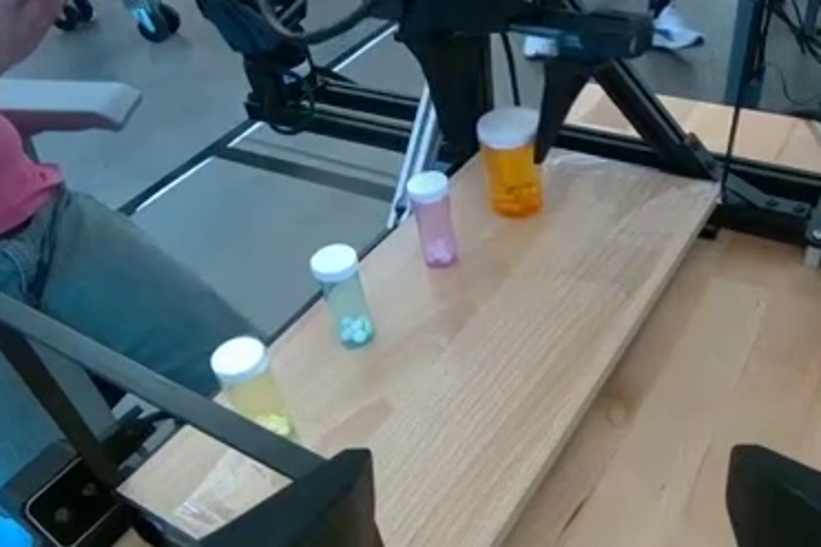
In top-left-origin pixel coordinates, is the y of the yellowish bottle seen at (240, 379) minus the y of the blue-green bottle seen at (339, 295) negative or positive? positive
Which of right or left would make the claim 'the blue-green bottle seen at (339, 295) isn't on the gripper's ___' a lie, judging by the camera view? left
Would the test x < width / 2 evaluate to true for the yellowish bottle seen at (240, 379)? yes
